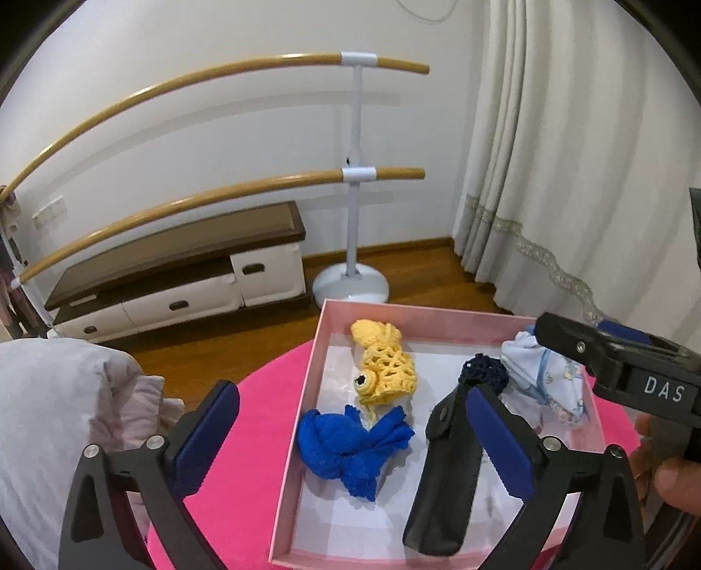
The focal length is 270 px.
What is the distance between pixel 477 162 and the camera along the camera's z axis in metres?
1.127

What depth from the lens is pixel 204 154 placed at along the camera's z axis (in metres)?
0.886

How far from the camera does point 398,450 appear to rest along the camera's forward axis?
0.764 ft

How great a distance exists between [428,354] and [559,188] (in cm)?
97.6

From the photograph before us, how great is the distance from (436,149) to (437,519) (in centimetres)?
146.1

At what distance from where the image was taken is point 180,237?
1.005 metres

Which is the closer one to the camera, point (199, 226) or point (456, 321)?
point (456, 321)

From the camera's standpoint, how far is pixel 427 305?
136.3cm

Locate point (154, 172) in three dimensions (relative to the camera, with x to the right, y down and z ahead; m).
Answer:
(-0.846, -0.573, 0.838)

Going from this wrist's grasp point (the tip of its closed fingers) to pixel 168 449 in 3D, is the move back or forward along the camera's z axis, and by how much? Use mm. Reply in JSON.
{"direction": "back", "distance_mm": 70}

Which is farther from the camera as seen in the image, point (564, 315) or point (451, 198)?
point (451, 198)

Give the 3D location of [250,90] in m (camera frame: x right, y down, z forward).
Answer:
(-0.397, -0.840, 0.766)

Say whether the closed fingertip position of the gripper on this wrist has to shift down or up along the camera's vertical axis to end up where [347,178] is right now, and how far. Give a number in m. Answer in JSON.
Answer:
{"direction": "up", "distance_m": 0.477}

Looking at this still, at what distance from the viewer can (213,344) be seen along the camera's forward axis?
115.2 centimetres

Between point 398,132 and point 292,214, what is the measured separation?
63.2cm

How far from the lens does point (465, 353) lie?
0.313m

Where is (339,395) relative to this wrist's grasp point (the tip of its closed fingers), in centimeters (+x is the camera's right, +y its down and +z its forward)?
(-1.4, 5.6, 14.1)

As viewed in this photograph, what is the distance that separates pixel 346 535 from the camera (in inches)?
6.82

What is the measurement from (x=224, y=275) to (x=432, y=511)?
3.356 ft

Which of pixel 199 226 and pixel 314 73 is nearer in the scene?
pixel 314 73

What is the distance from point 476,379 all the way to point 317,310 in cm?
110.6

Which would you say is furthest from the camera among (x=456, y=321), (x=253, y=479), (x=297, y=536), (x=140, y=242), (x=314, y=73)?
(x=140, y=242)

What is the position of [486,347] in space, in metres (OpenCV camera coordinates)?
(0.169, 0.051, 0.317)

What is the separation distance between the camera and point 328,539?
17.0cm

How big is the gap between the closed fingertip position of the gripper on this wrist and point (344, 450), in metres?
0.113

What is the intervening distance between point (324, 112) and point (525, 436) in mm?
1221

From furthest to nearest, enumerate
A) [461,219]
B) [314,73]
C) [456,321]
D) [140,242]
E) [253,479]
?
[461,219] > [140,242] > [314,73] > [456,321] > [253,479]
